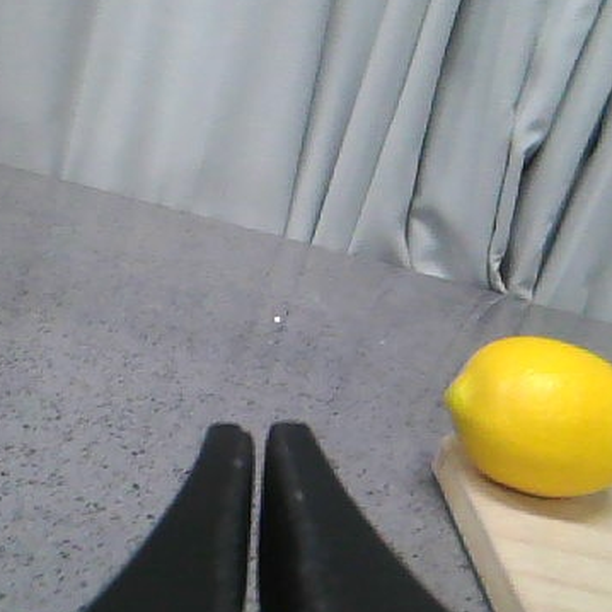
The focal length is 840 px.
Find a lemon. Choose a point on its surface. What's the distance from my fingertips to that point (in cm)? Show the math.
Where the fingertips would meet: at (258, 482), depth ≈ 11.6 cm
Lemon: at (551, 421), depth ≈ 33.4 cm
Forward = object depth − fingertip depth = 33.4 − 11.6 = 21.8 cm
Right of the fingertips ≈ 11.5 cm
Down from the fingertips ≈ 3.8 cm
Total distance = √(forward² + right² + down²) = √(21.8² + 11.5² + 3.8²) = 24.9 cm
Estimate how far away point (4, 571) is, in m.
0.264
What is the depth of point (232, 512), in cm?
8.7
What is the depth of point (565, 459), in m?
0.337
